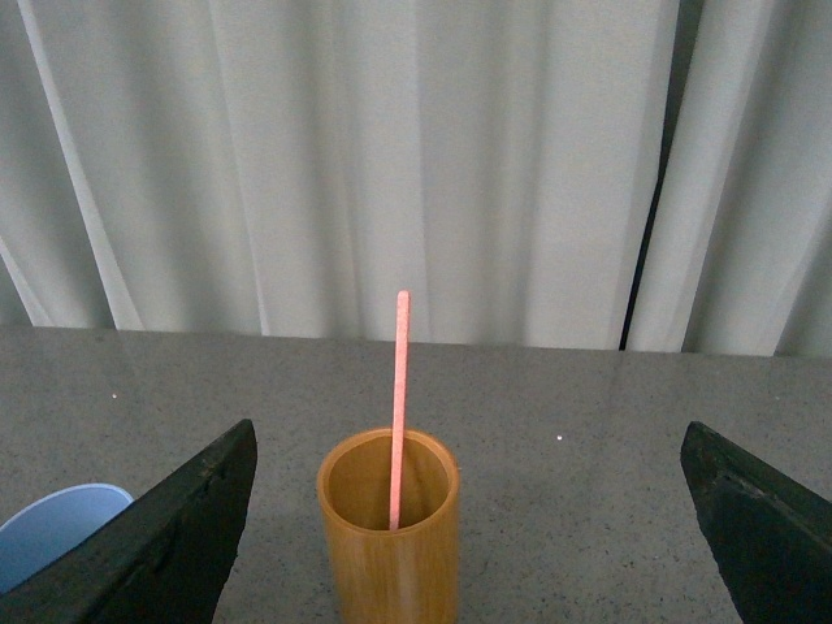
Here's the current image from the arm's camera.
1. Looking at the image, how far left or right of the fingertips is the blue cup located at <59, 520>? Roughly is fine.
Left by 22 centimeters.
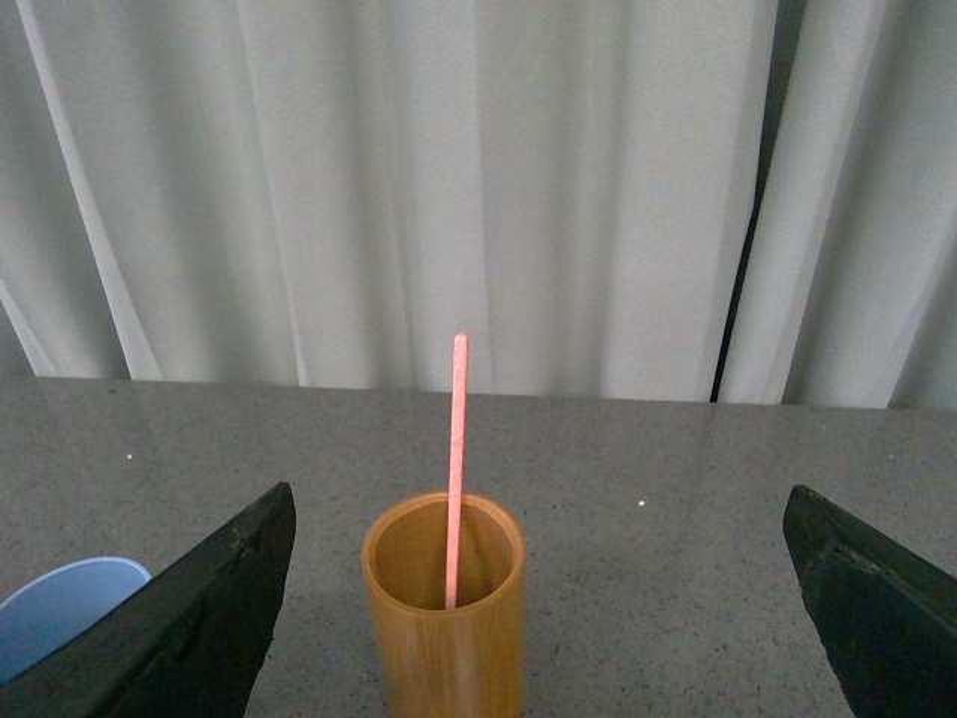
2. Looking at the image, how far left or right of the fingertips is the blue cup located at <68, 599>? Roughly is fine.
Left by 22 centimeters.
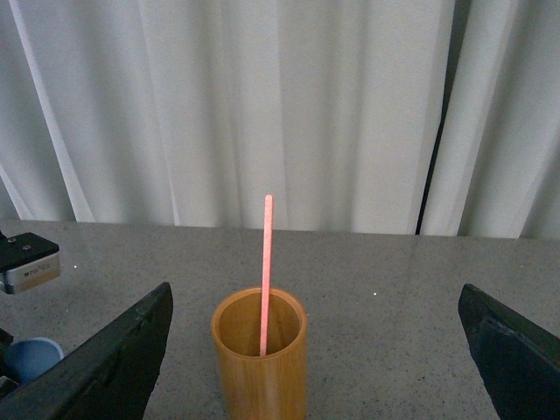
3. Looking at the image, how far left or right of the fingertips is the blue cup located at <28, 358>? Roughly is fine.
Left by 23 centimeters.
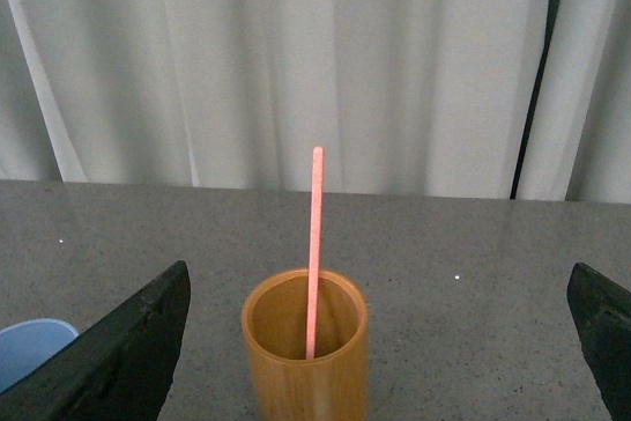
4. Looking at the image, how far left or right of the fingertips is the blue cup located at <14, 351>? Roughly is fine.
Left by 22 centimeters.
